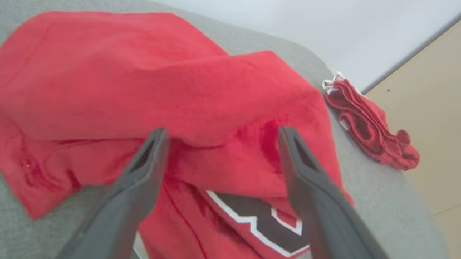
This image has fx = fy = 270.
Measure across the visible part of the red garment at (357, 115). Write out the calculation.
Physical size ≈ 19.2 cm
Endpoints: (324, 84), (413, 167)
Size in the image = √((413 - 324)² + (167 - 84)²) = 122 px
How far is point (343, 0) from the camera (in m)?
0.699
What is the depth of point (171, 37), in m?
0.151
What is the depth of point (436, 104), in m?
0.932
